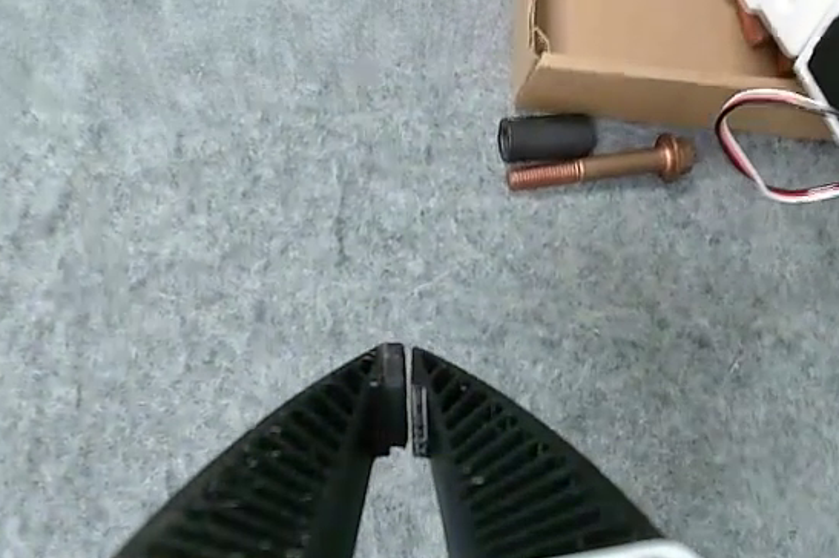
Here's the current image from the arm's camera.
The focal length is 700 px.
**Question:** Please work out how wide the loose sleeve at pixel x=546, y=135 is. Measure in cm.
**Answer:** 1.8 centimetres

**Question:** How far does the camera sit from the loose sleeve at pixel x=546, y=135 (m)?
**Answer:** 0.276 metres

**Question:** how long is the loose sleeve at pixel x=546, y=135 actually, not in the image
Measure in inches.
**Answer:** 1.6 inches

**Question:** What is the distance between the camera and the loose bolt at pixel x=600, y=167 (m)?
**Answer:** 0.278 metres

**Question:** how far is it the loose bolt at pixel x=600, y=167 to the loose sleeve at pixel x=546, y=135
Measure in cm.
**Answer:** 2.5 centimetres

